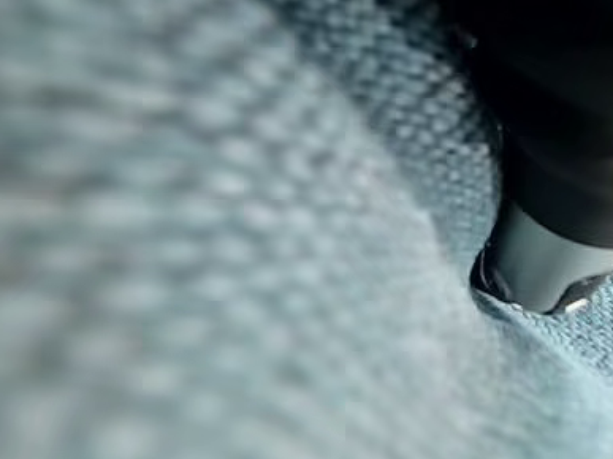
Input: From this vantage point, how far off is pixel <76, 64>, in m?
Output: 0.039 metres
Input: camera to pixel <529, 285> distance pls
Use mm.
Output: 78 millimetres
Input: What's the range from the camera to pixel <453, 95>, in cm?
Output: 6.2 centimetres
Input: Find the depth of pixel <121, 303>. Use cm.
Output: 4.0 centimetres
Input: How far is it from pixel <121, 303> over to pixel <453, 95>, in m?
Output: 0.046 metres
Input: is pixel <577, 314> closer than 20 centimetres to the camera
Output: Yep
